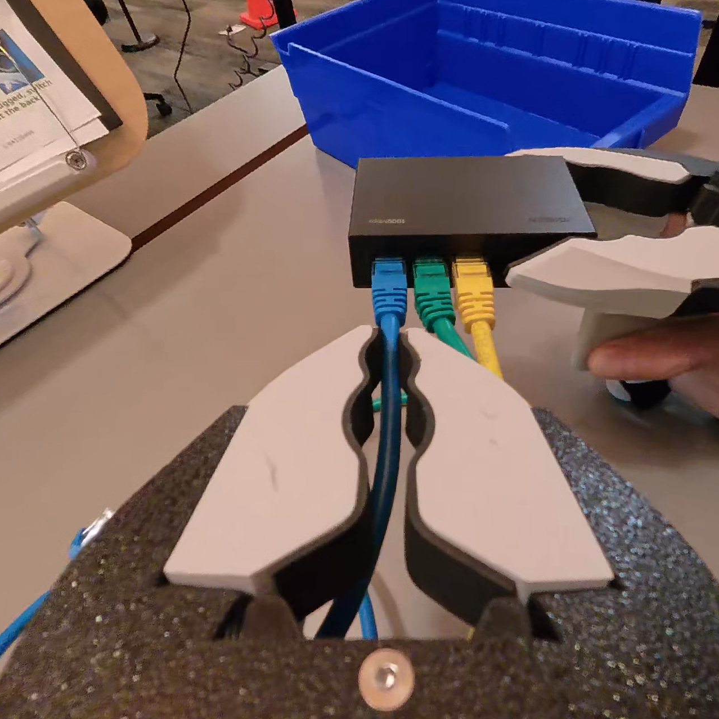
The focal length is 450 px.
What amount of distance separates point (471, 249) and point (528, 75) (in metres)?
0.404

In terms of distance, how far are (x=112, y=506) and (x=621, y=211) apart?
310 millimetres

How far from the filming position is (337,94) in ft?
1.281

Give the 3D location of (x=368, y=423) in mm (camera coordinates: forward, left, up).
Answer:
(106, -2, -15)

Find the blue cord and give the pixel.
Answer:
(390, 443)

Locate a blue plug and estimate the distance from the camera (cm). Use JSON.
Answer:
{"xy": [387, 279], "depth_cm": 15.2}

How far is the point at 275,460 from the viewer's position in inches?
3.23

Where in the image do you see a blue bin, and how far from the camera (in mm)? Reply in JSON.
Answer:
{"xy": [493, 80], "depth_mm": 484}

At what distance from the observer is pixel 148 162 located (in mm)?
532

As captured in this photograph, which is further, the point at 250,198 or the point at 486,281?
the point at 250,198

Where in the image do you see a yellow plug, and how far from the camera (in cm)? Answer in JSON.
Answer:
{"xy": [474, 291], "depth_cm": 14.9}

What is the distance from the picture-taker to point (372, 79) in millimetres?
338

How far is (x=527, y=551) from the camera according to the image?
0.210 ft

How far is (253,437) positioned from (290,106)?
0.584m

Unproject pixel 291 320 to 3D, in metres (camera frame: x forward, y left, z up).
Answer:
(0.342, 0.049, 0.028)

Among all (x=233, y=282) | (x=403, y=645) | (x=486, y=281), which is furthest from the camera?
(x=233, y=282)

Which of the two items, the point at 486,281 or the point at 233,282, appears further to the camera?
the point at 233,282

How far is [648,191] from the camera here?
0.601 feet

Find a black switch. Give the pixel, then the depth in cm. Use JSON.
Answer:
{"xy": [463, 203], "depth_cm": 15.9}

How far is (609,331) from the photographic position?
168 mm

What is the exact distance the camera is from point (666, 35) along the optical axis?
0.343 metres

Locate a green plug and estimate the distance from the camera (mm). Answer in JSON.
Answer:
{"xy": [431, 291], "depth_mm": 151}

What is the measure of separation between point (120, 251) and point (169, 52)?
3.271m
